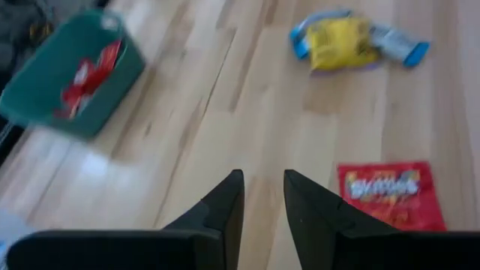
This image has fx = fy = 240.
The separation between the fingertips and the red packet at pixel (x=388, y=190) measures 179 millimeters.
